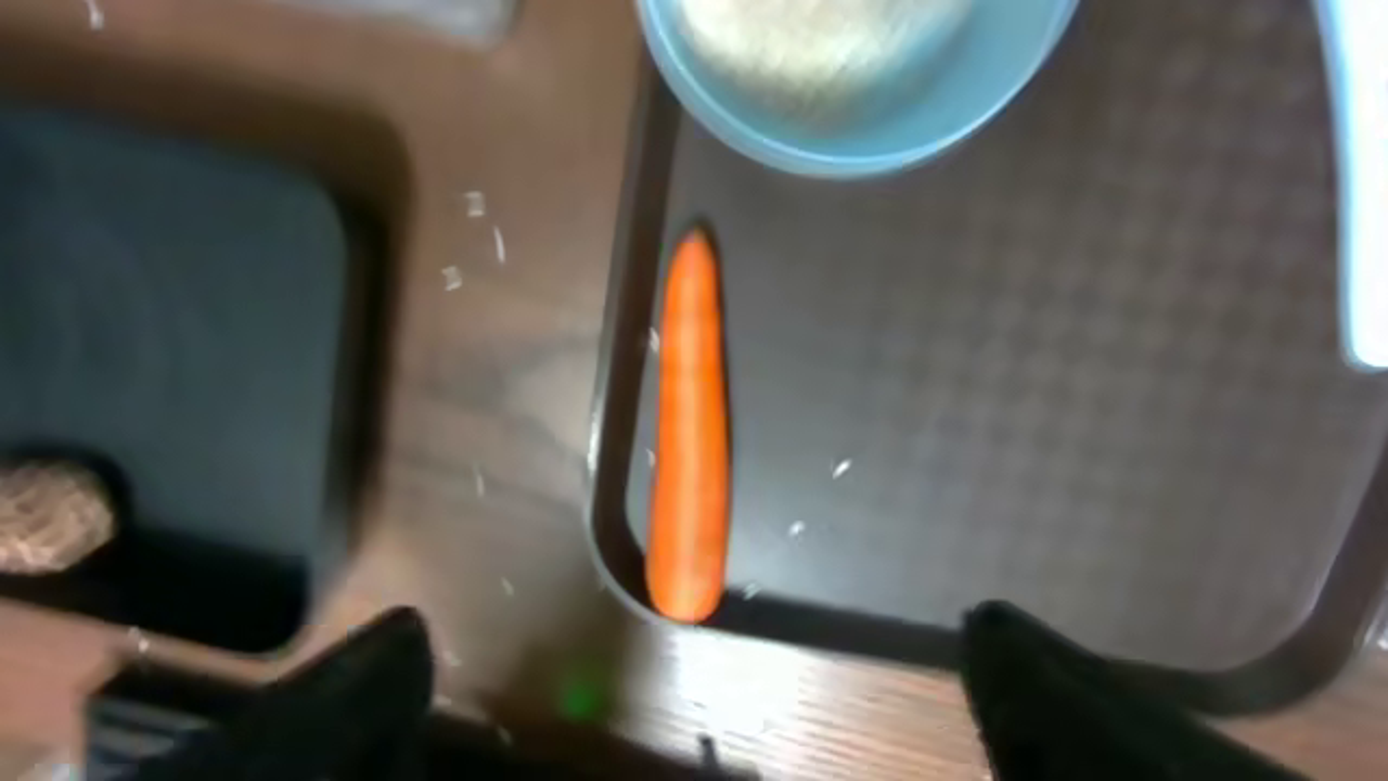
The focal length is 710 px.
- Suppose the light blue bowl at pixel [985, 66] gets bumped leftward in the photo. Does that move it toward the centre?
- Yes
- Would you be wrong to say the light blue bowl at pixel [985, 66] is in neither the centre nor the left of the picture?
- No
